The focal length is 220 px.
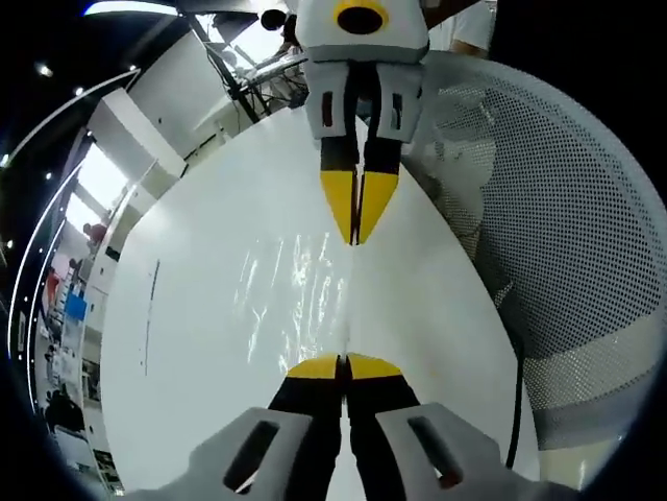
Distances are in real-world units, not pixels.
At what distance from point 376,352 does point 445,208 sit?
0.618 feet

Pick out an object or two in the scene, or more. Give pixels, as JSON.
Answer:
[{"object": "white mesh chair", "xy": [542, 261]}]

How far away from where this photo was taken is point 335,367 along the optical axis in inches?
3.60

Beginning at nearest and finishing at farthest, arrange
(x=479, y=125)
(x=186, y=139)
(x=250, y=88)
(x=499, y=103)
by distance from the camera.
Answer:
1. (x=499, y=103)
2. (x=479, y=125)
3. (x=250, y=88)
4. (x=186, y=139)

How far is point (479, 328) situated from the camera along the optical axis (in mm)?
162

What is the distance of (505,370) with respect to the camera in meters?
0.13

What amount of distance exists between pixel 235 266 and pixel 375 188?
26.0cm

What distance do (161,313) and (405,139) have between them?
19.84 inches

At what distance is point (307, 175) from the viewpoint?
358mm

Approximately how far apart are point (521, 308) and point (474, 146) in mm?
179

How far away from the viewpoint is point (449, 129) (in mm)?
211

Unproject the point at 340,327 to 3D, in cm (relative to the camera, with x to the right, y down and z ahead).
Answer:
(0.2, 7.7, 21.2)

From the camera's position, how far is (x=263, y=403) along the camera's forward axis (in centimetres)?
19.1

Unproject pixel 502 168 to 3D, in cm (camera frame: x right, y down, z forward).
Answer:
(16.4, -8.1, 16.4)

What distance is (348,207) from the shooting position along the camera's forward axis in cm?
14.1

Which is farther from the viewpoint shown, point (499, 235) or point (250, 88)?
point (250, 88)

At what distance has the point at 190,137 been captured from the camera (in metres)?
3.26

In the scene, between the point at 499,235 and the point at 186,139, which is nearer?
the point at 499,235
